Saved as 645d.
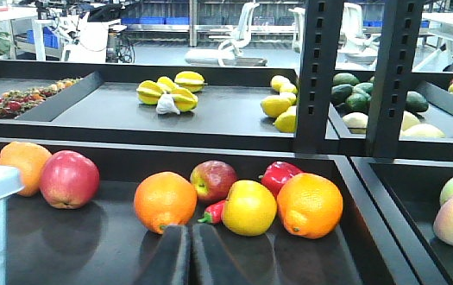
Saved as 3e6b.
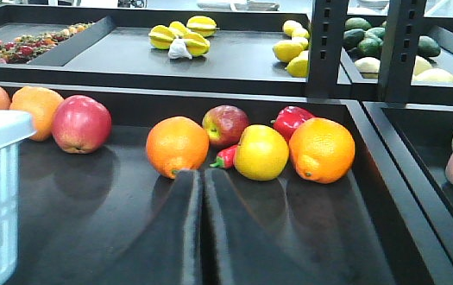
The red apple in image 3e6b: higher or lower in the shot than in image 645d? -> higher
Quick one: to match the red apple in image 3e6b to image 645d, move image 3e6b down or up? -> down
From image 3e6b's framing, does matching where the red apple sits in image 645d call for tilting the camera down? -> no
